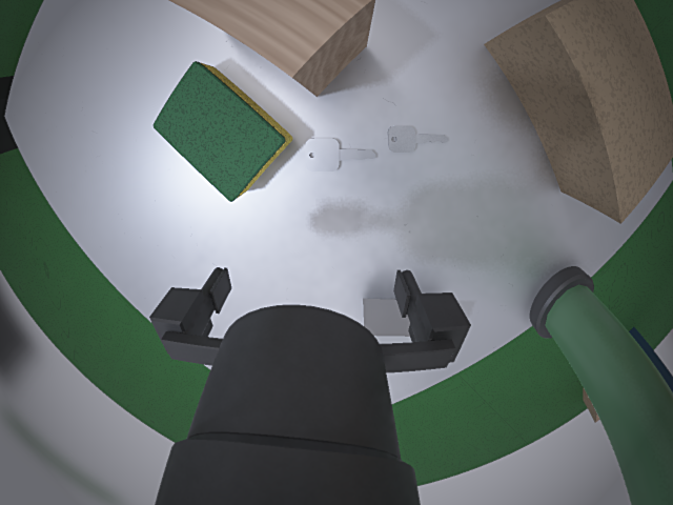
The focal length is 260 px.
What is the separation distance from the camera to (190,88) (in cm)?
13.2

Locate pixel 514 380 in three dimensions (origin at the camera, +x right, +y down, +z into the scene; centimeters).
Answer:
(135.3, 97.0, 151.6)

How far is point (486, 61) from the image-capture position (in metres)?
0.134

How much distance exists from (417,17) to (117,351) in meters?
2.796

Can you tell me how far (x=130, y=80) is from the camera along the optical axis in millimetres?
146

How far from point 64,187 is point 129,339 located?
2035 mm

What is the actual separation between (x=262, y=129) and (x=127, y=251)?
21.6cm

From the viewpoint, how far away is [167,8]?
0.386ft

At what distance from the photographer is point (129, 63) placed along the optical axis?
5.44 inches

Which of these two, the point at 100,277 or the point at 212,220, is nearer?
the point at 212,220

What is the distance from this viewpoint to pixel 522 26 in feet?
0.268

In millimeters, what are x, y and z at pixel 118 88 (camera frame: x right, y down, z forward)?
(-200, -150, 148)

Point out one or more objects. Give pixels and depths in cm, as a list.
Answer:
- key (330, 155): 17.5 cm
- block (294, 33): 7.9 cm
- sponge (220, 130): 14.6 cm
- box (574, 108): 9.4 cm

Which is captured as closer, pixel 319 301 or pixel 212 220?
pixel 212 220

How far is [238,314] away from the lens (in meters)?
0.252

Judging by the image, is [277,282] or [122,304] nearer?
[277,282]

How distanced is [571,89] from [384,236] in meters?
0.171

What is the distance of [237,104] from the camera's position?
0.452 feet
